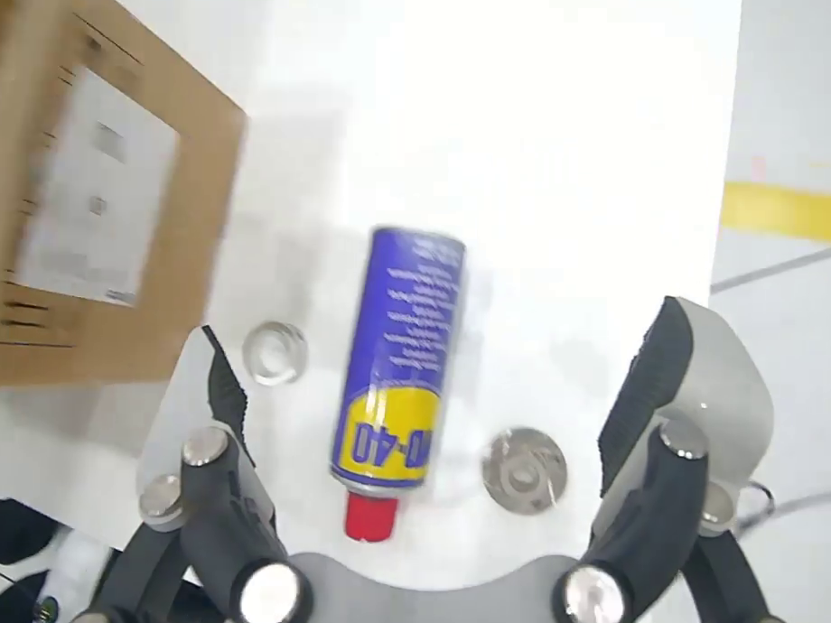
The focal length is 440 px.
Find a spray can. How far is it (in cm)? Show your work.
Pixel: (396, 370)
Endpoints: (365, 540), (422, 232)
Size in the image = √((422 - 365)² + (540 - 232)²) = 313 px
Actual size ≈ 18.9 cm
Distance from the camera = focal length · actual size / size in the image = 440 · 18.9 / 313 = 26.6 cm
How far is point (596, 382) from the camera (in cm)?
29.5
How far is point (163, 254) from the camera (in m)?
0.31
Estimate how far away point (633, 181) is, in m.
0.31
